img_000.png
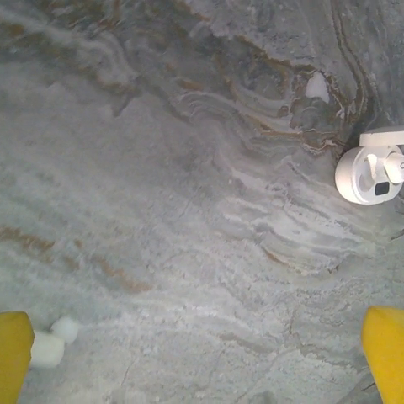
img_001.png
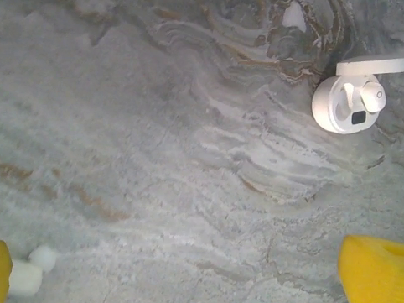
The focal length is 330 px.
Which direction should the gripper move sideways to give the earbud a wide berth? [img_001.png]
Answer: Left
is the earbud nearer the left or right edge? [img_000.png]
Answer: Right
